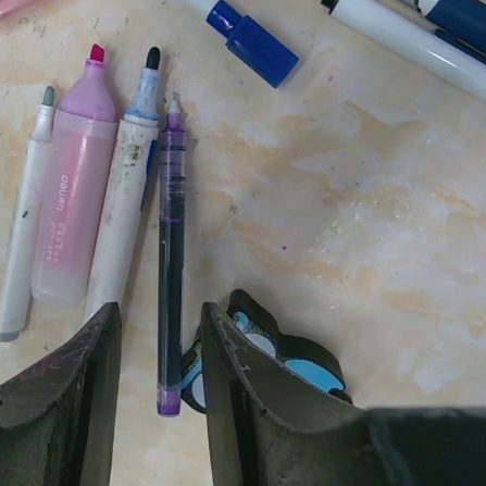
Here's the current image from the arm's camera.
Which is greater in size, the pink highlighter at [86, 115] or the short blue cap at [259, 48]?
the pink highlighter
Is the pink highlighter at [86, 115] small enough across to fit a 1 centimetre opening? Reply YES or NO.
NO
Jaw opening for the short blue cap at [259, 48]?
approx. 1.2 centimetres
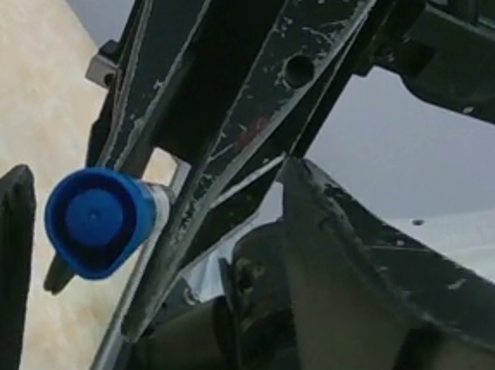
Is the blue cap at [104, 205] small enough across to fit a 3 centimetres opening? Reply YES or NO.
YES
